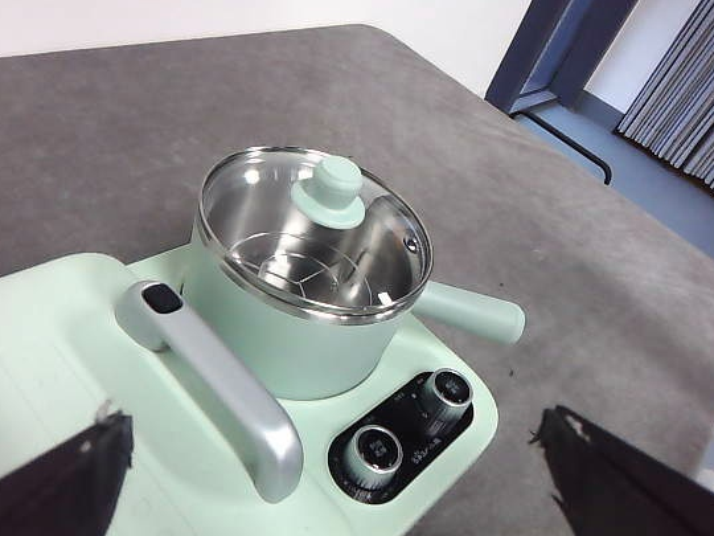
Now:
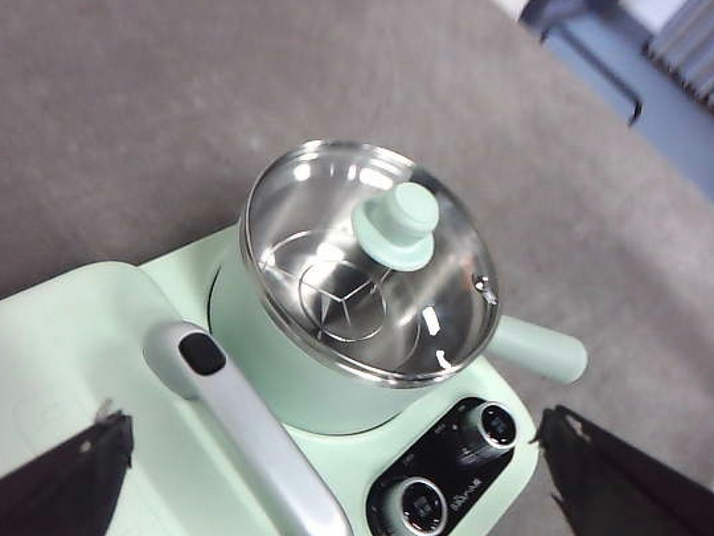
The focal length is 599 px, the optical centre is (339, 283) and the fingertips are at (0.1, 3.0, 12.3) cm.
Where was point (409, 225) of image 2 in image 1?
[337, 186]
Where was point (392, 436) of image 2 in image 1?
[354, 400]
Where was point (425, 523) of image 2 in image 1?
[381, 461]
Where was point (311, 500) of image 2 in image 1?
[260, 411]
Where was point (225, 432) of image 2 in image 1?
[186, 366]
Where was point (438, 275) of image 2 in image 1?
[377, 245]
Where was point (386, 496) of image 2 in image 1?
[345, 445]
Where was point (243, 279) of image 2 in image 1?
[204, 254]
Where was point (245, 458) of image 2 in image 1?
[202, 380]
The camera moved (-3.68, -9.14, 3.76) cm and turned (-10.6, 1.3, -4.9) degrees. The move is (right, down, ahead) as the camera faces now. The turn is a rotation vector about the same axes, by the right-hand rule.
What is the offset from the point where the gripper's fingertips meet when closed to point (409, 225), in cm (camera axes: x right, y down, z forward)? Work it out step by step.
In image 1: (337, 186)
Lens distortion: small
Corrected for the turn = (337, 186) rotated by (10.6, -1.3, 4.9) degrees = (337, 67)
Disparity in y = 67 − 225 = -158 px
Pixels from centre = 67 − 283 = -216 px
Depth = (focal length × move down − pixels from centre × move ahead) ÷ disparity = (599 × (-9.14) − (-216) × 3.76) ÷ (-158) = (-5474.86 − (-812.16)) ÷ (-158) = -4662.7 ÷ (-158) = 29.5 cm
Right of the camera = (x − centre x) × depth ÷ focal length = (409 − 339) × 29.5 ÷ 599 = 3.4 cm
Down from the camera = (y − centre y) × depth ÷ focal length = (225 − 283) × 29.5 ÷ 599 = -2.9 cm
Offset = (right, down, depth) − fingertips = (3.4, -2.9, 29.5) − (0.1, 3.0, 12.3) = (3.3, -5.9, 17.2) cm
Would closing now pinch that exact spot? no
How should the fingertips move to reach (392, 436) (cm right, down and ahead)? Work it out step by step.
In image 1: (354, 400)
Lens distortion: small
Corrected for the turn = (354, 400) rotated by (10.6, -1.3, 4.9) degrees = (335, 288)
Disparity in y = 288 − 436 = -148 px
Pixels from centre = 288 − 283 = 5 px
Depth = (focal length × move down − pixels from centre × move ahead) ÷ disparity = (599 × (-9.14) − 5 × 3.76) ÷ (-148) = (-5474.86 − 18.8) ÷ (-148) = -5493.66 ÷ (-148) = 37.1 cm
Right of the camera = (x − centre x) × depth ÷ focal length = (392 − 339) × 37.1 ÷ 599 = 3.3 cm
Down from the camera = (y − centre y) × depth ÷ focal length = (436 − 283) × 37.1 ÷ 599 = 9.5 cm
Offset = (right, down, depth) − fingertips = (3.3, 9.5, 37.1) − (0.1, 3.0, 12.3) = (3.2, 6.5, 24.8) cm
Would closing now pinch that exact spot? no
